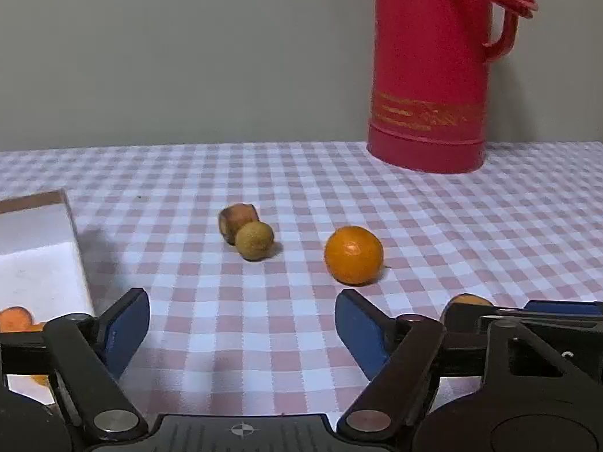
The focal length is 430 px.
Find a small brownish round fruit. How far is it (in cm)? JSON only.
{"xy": [14, 318], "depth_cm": 19.3}
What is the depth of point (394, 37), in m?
0.43
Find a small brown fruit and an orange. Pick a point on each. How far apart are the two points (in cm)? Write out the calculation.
Small brown fruit: pixel (254, 238), depth ≈ 28.8 cm
Orange: pixel (352, 253), depth ≈ 25.4 cm
Offset across the image ≈ 6.0 cm
Depth offset = 28.8 - 25.4 = 3.4 cm
Distance = √(offset across the image² + depth offset²) = √(6.0² + 3.4²) = 6.9 cm
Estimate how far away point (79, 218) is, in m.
0.36
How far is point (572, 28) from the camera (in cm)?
50.2
